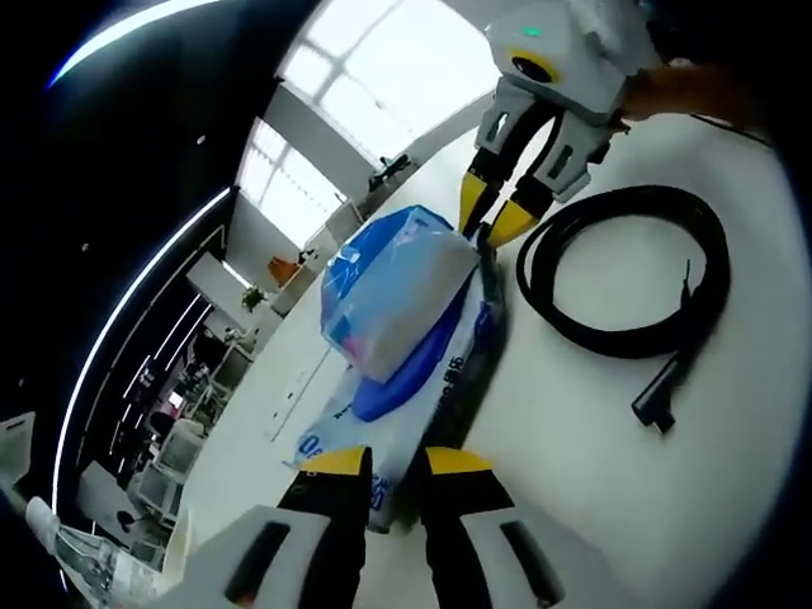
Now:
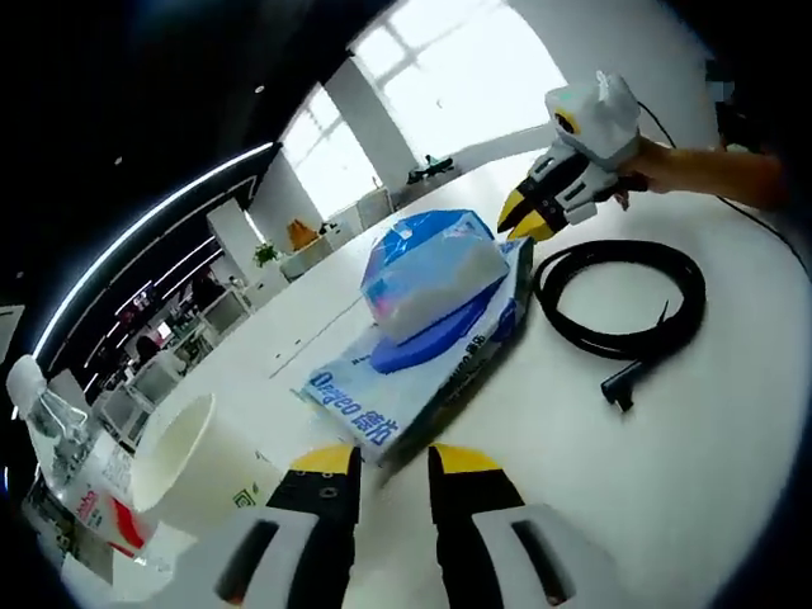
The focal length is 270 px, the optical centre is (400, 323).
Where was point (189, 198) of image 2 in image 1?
[165, 263]
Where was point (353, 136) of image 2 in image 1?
[304, 159]
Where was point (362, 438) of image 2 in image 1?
hidden
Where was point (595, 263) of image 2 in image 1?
[585, 227]
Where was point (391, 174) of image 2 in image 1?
[352, 186]
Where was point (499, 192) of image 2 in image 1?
[457, 175]
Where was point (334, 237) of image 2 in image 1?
[314, 263]
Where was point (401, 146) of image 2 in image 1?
[353, 156]
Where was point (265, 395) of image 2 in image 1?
[270, 459]
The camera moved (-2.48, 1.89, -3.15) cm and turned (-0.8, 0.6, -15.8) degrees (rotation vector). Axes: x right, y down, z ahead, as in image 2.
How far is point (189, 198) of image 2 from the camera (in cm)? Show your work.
Same point in image 1: (165, 263)
Lens distortion: too large to triangulate
Estimated depth ~ 329.2 cm
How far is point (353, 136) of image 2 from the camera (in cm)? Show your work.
Same point in image 1: (304, 159)
Lens distortion: too large to triangulate
Estimated depth ~ 283.9 cm
